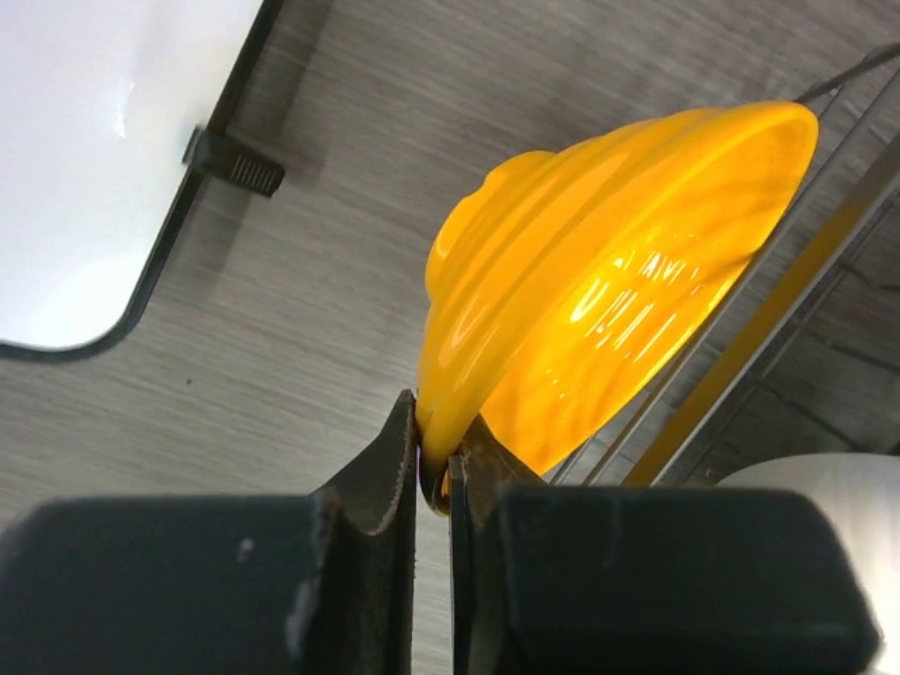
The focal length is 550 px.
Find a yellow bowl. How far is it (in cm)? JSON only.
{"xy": [588, 256], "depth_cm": 9.3}
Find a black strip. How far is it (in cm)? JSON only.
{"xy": [263, 21], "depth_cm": 17.7}
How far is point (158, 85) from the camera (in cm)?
16.5
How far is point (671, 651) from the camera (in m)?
0.029
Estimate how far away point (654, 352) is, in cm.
18.0
